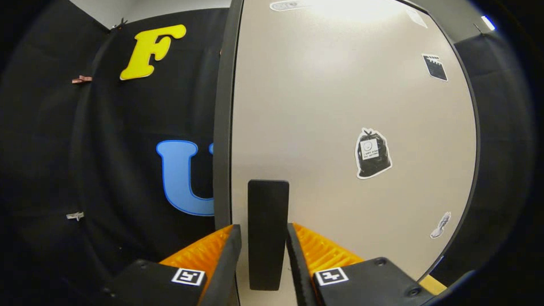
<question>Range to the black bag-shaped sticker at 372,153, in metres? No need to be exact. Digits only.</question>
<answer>0.17</answer>
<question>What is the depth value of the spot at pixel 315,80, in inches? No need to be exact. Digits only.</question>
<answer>7</answer>
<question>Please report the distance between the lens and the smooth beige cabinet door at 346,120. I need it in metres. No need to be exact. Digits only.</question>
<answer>0.17</answer>
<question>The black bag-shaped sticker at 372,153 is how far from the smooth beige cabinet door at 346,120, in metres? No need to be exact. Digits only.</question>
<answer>0.05</answer>
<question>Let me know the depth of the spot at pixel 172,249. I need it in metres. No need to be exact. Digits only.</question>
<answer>0.55</answer>
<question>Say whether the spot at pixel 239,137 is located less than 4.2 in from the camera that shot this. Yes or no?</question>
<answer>No.</answer>
